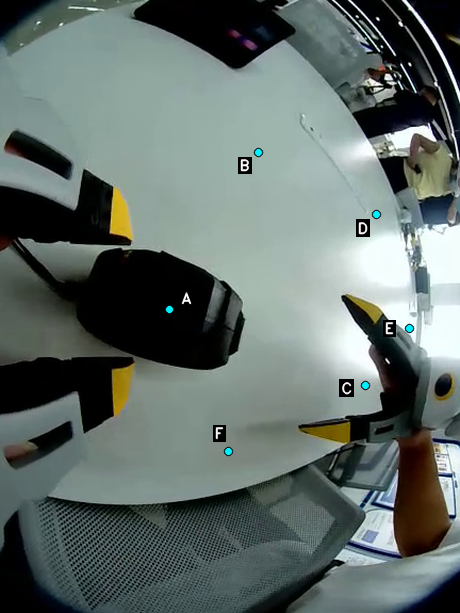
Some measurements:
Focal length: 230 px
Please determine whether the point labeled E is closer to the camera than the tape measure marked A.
no
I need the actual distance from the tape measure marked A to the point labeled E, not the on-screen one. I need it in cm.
154.2
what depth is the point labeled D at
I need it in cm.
58.4
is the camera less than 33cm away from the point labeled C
no
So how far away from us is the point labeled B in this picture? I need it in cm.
23.9
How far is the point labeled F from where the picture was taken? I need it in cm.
21.2
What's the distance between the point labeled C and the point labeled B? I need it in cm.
58.1
